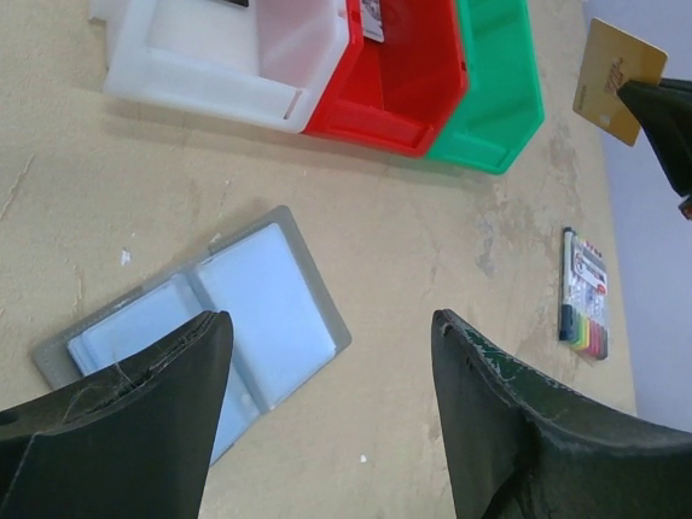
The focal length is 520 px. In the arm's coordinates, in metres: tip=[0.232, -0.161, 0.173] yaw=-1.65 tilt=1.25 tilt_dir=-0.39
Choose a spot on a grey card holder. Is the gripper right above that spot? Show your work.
Grey card holder: pixel (261, 303)
Where the gripper would land: (120, 351)
Gap right in the image ≈ 0.072 m
Gap up in the image ≈ 0.031 m
Image right, in the arm's axes = (cos(yaw), sin(yaw)) = (cos(-1.65), sin(-1.65)) = (-0.079, -0.997)
Image up, in the arm's axes = (-sin(yaw), cos(yaw)) = (0.997, -0.079)
Move = gap right × image right + gap up × image up = 0.072 × (-0.079, -0.997) + 0.031 × (0.997, -0.079) = (0.025, -0.074) m
Target = tip + move = (0.232, -0.161) + (0.025, -0.074) = (0.257, -0.235) m
Distance to move = √(0.025² + (-0.074)²) = 0.078 m
Lined up (within 0.02 m)? 0.078 ≥ 0.02, so no
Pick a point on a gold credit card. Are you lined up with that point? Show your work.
Gold credit card: pixel (621, 81)
Where the gripper would land: (120, 351)
Gap right in the image ≈ 0.225 m
Gap up in the image ≈ 0.173 m
Image right, in the arm's axes = (cos(yaw), sin(yaw)) = (cos(-1.65), sin(-1.65)) = (-0.079, -0.997)
Image up, in the arm's axes = (-sin(yaw), cos(yaw)) = (0.997, -0.079)
Move = gap right × image right + gap up × image up = 0.225 × (-0.079, -0.997) + 0.173 × (0.997, -0.079) = (0.155, -0.238) m
Target = tip + move = (0.232, -0.161) + (0.155, -0.238) = (0.387, -0.399) m
Distance to move = √(0.155² + (-0.238)²) = 0.284 m
Lined up (within 0.02 m)? 0.284 ≥ 0.02, so no
